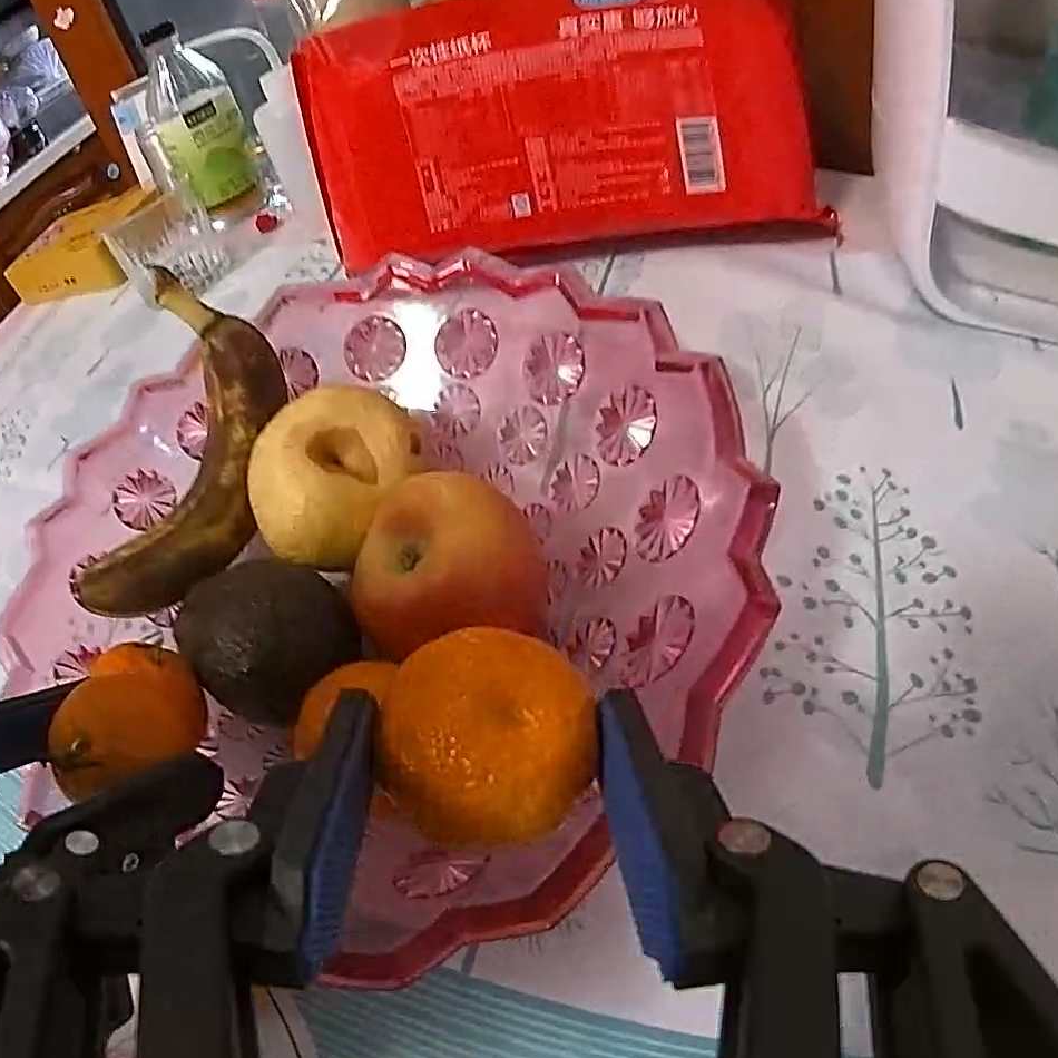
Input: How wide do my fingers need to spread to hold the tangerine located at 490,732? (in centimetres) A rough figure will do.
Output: 4
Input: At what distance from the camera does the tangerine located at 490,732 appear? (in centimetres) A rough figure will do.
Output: 11
